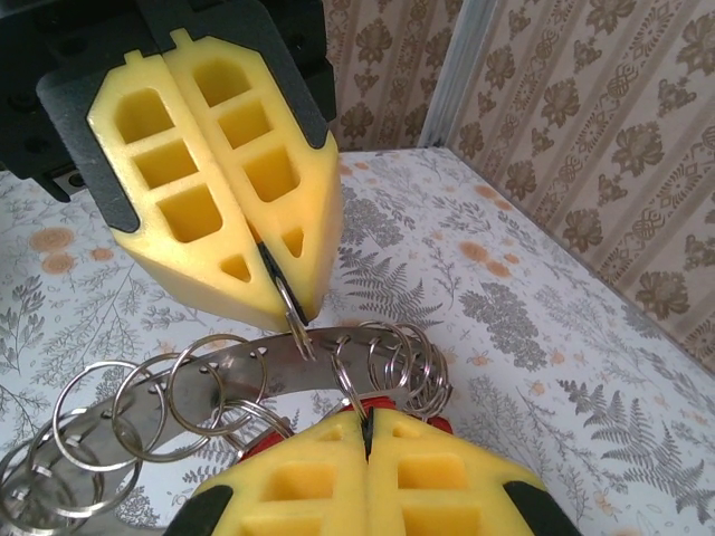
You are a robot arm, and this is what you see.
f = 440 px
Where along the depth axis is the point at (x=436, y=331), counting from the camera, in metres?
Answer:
0.469 m
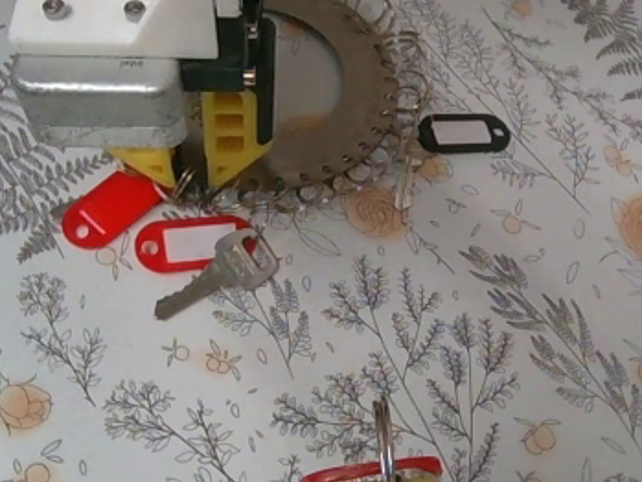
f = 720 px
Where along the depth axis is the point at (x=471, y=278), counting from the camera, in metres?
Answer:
0.313 m
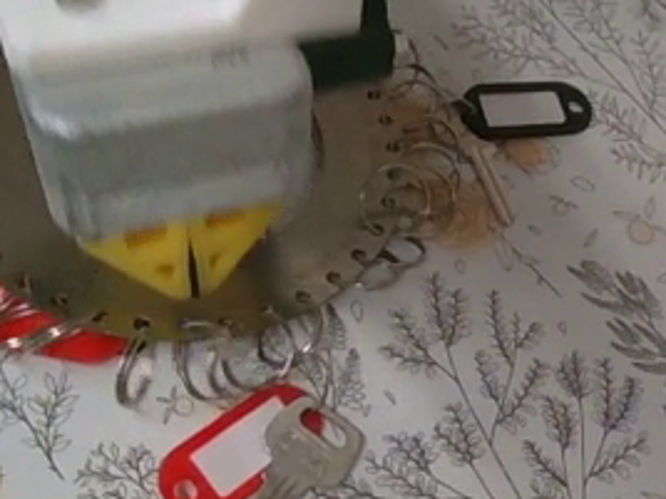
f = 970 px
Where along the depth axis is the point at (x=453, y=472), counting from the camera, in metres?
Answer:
0.271 m
